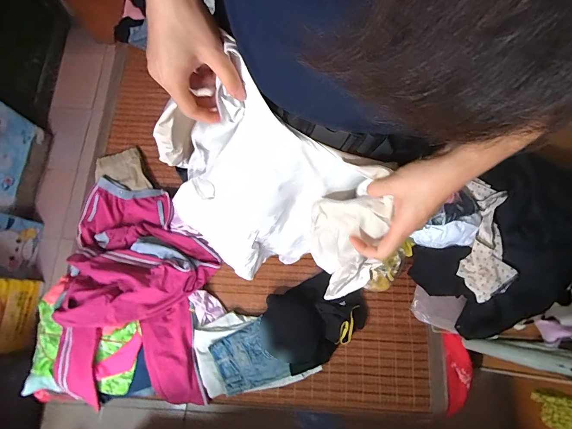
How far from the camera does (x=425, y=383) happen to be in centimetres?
111.1

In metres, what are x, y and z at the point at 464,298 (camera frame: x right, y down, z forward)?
(0.615, 0.290, 1.089)

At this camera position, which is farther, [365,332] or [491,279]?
[365,332]

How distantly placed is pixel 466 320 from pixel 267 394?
722 mm

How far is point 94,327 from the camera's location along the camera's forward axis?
106.7 centimetres

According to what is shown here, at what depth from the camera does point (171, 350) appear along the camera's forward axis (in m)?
1.111

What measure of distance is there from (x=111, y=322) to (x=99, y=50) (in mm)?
1594

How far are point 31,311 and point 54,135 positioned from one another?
0.957 metres

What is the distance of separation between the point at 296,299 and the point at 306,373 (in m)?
0.251

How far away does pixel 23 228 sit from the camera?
1.608m

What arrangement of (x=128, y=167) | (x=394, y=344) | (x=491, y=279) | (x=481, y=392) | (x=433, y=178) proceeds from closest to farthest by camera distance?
(x=433, y=178) < (x=491, y=279) < (x=394, y=344) < (x=128, y=167) < (x=481, y=392)

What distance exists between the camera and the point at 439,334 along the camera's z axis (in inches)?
45.42

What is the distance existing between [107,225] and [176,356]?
1.868ft

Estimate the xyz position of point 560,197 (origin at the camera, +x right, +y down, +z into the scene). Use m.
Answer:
(0.927, -0.059, 1.068)

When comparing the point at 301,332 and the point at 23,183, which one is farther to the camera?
the point at 23,183

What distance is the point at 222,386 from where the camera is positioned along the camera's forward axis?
108.9cm

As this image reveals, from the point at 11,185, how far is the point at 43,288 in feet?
1.774

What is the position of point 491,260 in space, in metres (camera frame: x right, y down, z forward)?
(0.683, 0.154, 1.054)

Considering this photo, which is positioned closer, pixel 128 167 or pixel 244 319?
pixel 244 319

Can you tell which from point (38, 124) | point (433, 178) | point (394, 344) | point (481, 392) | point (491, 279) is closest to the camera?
point (433, 178)

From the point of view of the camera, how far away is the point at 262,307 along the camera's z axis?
1222 millimetres

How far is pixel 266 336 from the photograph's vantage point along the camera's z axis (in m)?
1.092

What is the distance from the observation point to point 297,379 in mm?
1088
